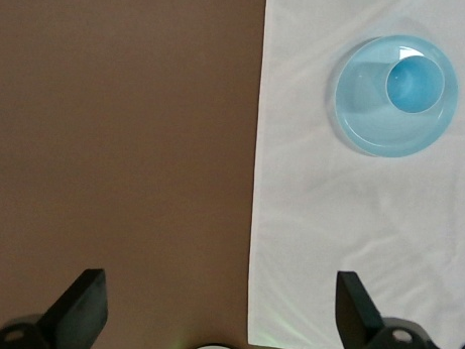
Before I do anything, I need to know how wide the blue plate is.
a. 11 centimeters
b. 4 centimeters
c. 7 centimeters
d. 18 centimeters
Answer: d. 18 centimeters
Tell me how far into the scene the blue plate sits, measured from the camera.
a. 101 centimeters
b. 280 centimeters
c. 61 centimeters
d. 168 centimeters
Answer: c. 61 centimeters
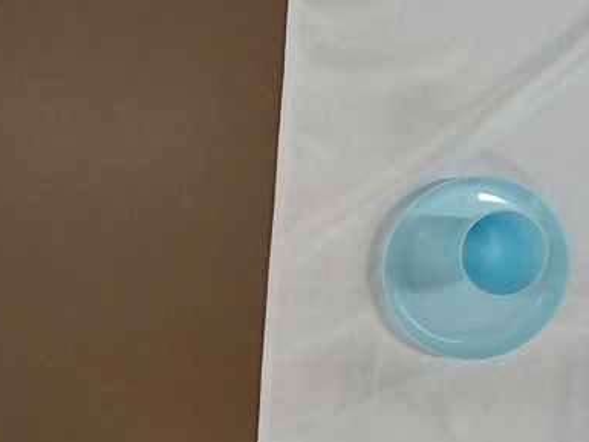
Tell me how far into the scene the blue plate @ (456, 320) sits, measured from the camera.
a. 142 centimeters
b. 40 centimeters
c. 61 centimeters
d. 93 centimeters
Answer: c. 61 centimeters
